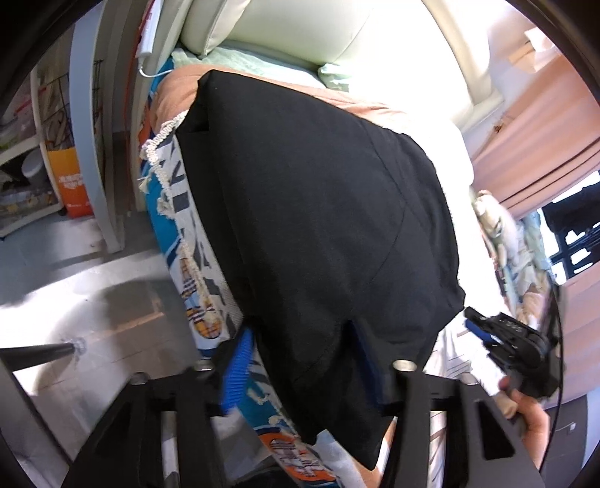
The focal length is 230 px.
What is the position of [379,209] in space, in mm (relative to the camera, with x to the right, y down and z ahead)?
(62, -40, 171)

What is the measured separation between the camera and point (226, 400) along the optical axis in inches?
2.58

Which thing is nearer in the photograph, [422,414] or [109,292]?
[422,414]

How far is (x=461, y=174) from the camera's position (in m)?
0.570

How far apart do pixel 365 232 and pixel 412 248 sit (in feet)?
0.218

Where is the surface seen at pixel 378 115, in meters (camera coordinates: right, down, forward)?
(0.131, -0.245, 0.317)

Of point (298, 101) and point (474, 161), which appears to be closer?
point (298, 101)

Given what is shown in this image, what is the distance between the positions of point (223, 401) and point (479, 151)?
1690 mm

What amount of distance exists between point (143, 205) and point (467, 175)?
49.29 inches

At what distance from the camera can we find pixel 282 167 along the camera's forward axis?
0.410ft

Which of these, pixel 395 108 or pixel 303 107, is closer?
pixel 303 107

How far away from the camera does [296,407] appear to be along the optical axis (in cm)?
10.7

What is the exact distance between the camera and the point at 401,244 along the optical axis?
0.176 m

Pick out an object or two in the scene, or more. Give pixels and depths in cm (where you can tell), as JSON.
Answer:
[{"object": "orange bag", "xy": [73, 184]}, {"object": "grey floor", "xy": [75, 282]}, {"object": "cream fringe", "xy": [164, 177], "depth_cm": 18.4}]

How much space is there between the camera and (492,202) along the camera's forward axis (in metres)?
0.777

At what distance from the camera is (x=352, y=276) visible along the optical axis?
0.437ft

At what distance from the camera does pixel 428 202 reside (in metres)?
0.250

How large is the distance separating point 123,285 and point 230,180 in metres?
0.518
